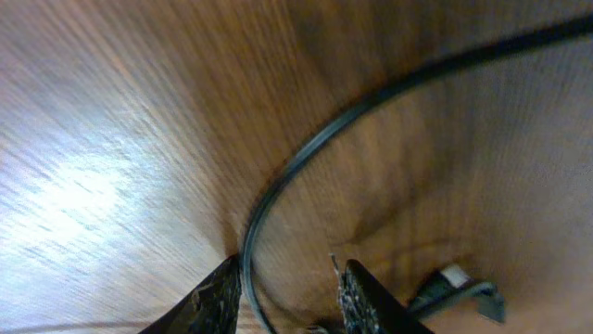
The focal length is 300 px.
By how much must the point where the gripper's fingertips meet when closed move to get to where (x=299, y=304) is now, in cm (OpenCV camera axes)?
(0.2, 2.6, 3.6)

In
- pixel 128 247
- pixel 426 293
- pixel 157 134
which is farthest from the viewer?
pixel 426 293

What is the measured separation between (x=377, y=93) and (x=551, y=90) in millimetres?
49

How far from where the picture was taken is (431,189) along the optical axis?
0.309 feet

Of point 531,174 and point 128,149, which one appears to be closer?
point 128,149

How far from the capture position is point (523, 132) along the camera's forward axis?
0.085m

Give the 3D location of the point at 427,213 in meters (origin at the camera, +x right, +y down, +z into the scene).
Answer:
(0.045, 0.016, 0.103)

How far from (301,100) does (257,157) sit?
0.017 m

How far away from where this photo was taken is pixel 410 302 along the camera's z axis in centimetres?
15.4

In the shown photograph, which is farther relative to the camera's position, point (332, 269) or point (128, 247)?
point (332, 269)

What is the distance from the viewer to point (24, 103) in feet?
0.172

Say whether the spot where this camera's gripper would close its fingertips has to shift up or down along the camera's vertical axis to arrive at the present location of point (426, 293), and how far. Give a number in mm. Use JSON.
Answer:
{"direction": "down", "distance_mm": 26}

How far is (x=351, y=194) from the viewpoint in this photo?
0.087m

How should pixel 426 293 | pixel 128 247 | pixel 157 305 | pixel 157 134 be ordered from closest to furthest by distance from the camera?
1. pixel 157 134
2. pixel 128 247
3. pixel 157 305
4. pixel 426 293

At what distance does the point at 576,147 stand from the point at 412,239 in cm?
6.0

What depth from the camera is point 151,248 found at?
85 millimetres

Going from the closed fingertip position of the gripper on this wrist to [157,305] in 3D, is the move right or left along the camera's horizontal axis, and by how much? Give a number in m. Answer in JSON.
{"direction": "left", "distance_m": 0.050}

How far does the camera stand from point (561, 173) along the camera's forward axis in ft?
0.340

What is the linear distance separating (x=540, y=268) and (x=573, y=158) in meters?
0.097

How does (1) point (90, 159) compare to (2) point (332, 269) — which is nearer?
(1) point (90, 159)

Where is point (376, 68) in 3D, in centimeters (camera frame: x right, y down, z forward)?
(1.6, -2.0, 6.2)

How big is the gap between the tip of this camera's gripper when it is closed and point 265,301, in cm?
3.6

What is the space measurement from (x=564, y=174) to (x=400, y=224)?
61mm

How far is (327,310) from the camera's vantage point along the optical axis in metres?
0.142

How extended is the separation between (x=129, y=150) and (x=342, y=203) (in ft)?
0.188

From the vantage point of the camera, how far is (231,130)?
65 millimetres

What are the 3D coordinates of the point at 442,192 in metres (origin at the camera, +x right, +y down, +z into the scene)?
(0.047, 0.008, 0.096)
